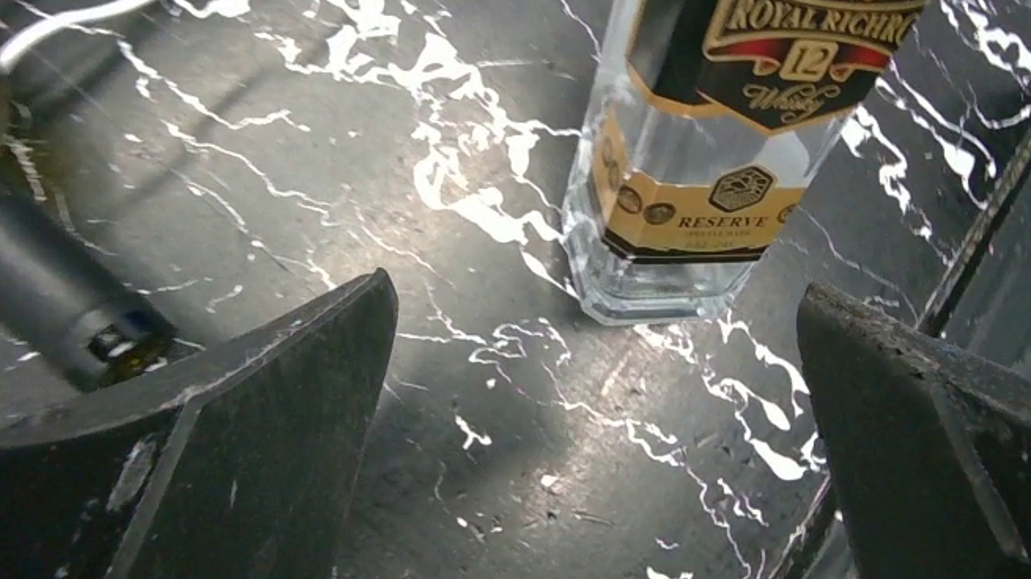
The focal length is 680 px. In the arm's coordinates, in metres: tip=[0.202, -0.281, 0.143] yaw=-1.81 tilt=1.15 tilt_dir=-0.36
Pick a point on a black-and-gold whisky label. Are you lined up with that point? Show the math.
Black-and-gold whisky label: at (781, 5)
Spot straight below the gripper: (508, 337)
Gap right in the picture ≈ 0.037 m
Gap up in the picture ≈ 0.064 m
Picture right, in the arm's axes = (cos(yaw), sin(yaw)) = (cos(-1.81), sin(-1.81)) = (-0.237, -0.972)
Picture up, in the arm's axes = (-sin(yaw), cos(yaw)) = (0.972, -0.237)
Move = gap right * picture right + gap up * picture up = 0.037 * (-0.237, -0.972) + 0.064 * (0.972, -0.237) = (0.053, -0.051) m
New position = tip + move = (0.202, -0.281) + (0.053, -0.051) = (0.255, -0.332) m
Distance to move = sqrt(0.053^2 + (-0.051)^2) = 0.074 m
Lined up (within 0.02 m)? 0.074 >= 0.02, so no
